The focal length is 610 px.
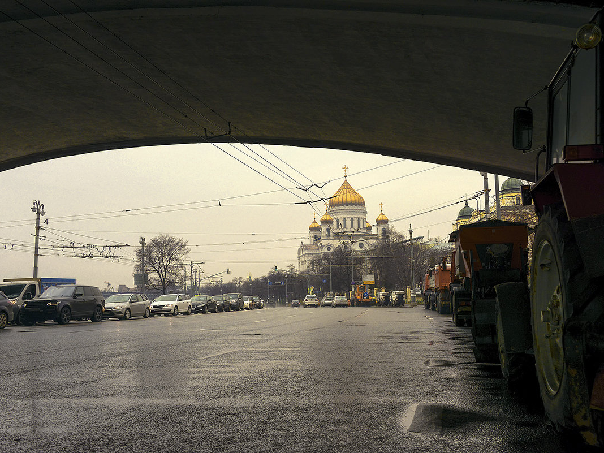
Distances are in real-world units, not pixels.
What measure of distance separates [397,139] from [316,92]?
5766 mm

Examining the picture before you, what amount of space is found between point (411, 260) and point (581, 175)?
7015 cm

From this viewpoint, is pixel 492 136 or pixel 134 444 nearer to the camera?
pixel 134 444

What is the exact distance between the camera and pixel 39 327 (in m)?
24.3

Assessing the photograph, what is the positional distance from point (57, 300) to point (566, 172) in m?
26.8

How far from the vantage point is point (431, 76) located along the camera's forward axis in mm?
16184

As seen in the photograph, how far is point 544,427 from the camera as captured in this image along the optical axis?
4480mm

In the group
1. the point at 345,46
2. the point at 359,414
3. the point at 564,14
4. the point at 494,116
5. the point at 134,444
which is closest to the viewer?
the point at 134,444

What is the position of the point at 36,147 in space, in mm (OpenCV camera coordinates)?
(-10575, -3132, 24658)

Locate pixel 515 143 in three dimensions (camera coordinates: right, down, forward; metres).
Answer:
(1.97, -0.77, 5.62)

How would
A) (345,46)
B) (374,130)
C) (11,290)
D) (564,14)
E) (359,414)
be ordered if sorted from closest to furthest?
(359,414) → (564,14) → (345,46) → (374,130) → (11,290)

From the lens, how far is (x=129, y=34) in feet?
49.8

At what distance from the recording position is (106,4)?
534 inches

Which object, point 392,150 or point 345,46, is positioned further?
point 392,150

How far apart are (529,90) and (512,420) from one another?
13.1m

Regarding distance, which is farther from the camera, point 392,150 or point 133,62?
point 392,150

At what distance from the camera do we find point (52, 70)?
1724cm

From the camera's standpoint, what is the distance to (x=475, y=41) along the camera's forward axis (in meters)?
13.7

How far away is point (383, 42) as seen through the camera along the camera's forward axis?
47.8 feet

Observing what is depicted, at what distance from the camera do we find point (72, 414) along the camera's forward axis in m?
5.17

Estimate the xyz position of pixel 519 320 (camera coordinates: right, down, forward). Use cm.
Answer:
(174, 75, 486)

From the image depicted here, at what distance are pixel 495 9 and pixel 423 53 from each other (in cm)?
279

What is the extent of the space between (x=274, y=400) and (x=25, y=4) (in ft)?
37.4
